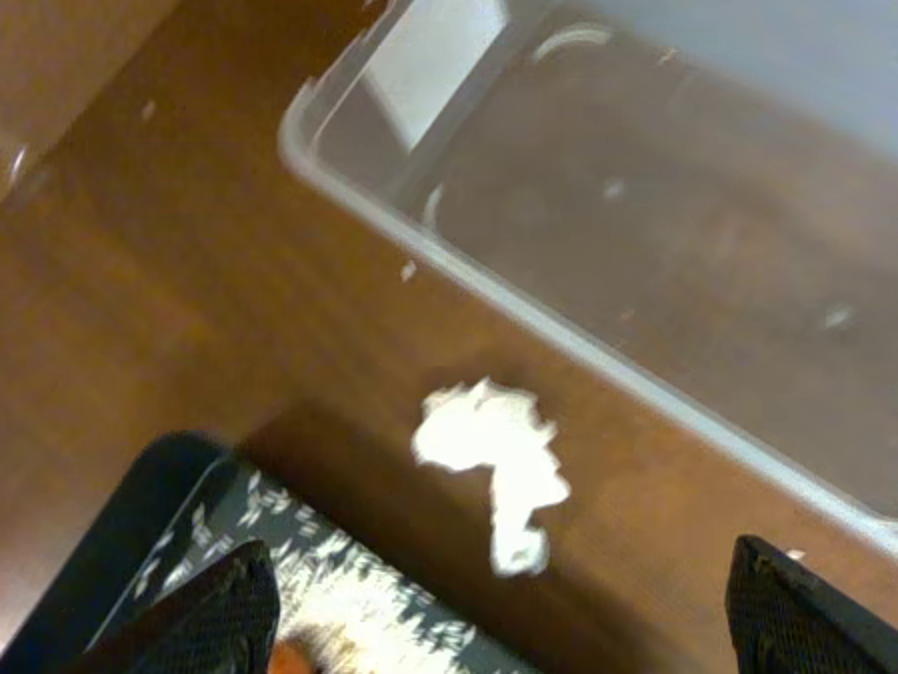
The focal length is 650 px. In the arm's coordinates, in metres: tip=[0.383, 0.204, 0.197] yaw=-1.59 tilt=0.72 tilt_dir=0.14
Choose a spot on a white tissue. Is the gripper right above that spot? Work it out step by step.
White tissue: pixel (481, 429)
Where the gripper would land: (562, 530)
Gap right in the image: about -0.036 m
Gap up in the image: about 0.044 m
Image right, in the arm's axes = (cos(yaw), sin(yaw)) = (cos(-1.59), sin(-1.59)) = (-0.019, -1.000)
Image up, in the arm's axes = (-sin(yaw), cos(yaw)) = (1.000, -0.019)
Move = gap right * image right + gap up * image up = -0.036 * (-0.019, -1.000) + 0.044 * (1.000, -0.019) = (0.045, 0.035) m
Goal = tip + move = (0.383, 0.204) + (0.045, 0.035) = (0.428, 0.239) m
Length of the move = sqrt(0.045^2 + 0.035^2) = 0.057 m
Lined up (within 0.02 m)? 0.057 >= 0.02, so no
